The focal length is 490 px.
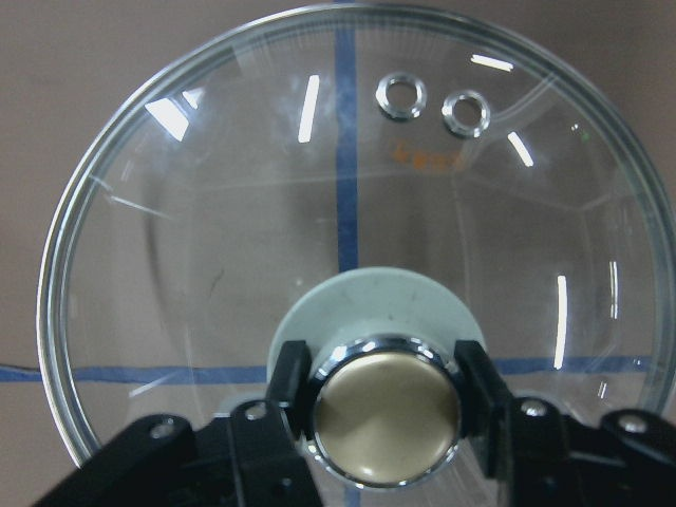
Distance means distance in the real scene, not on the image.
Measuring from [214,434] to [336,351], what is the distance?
3.4 cm

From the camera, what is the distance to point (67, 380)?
0.18m

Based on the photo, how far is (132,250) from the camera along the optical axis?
209 mm

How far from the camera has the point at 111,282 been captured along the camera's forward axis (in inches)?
8.29

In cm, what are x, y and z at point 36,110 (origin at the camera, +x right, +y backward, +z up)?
(-12.7, -20.1, 5.8)

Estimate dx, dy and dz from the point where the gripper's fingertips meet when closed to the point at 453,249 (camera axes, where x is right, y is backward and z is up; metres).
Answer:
(0.036, -0.062, 0.039)

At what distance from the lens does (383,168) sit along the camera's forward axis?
0.21 m

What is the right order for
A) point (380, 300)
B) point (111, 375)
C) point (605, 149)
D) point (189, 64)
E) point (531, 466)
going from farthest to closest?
point (111, 375) > point (605, 149) > point (189, 64) > point (380, 300) > point (531, 466)

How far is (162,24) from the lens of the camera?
0.20 m

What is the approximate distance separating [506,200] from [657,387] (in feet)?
0.30

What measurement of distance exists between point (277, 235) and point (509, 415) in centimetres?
13.5

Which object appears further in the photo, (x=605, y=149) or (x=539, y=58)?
(x=605, y=149)

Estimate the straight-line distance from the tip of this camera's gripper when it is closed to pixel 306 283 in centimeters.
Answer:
7.4

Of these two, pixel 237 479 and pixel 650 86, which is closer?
pixel 237 479

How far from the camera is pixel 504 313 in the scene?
0.747ft

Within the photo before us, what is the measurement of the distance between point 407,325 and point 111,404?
0.539ft

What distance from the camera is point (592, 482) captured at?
0.10m

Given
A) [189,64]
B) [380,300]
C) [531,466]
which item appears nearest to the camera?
[531,466]

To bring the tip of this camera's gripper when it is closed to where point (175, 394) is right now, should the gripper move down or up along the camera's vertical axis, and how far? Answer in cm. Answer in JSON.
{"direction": "down", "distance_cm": 2.8}

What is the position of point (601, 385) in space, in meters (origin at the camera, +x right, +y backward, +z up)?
(0.122, -0.236, -0.064)

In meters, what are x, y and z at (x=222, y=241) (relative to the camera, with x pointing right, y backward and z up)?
(-0.054, -0.213, 0.004)

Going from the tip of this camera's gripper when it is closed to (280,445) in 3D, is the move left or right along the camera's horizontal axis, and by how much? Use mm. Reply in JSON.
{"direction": "left", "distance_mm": 24}

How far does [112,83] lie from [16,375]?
140mm

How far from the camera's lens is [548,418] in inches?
4.19

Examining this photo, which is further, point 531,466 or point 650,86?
point 650,86

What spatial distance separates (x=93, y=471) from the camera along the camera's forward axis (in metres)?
0.09

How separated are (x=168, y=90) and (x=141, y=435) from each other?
0.13 metres
